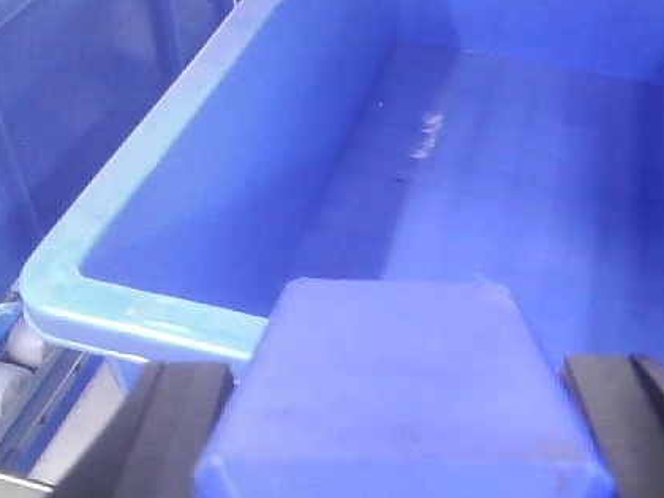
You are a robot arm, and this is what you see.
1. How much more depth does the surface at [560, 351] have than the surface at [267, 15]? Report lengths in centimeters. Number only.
6
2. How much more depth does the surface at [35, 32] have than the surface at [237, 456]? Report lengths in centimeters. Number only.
36
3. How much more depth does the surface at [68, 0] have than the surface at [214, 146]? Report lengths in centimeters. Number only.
11
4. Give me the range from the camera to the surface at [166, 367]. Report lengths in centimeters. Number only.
11
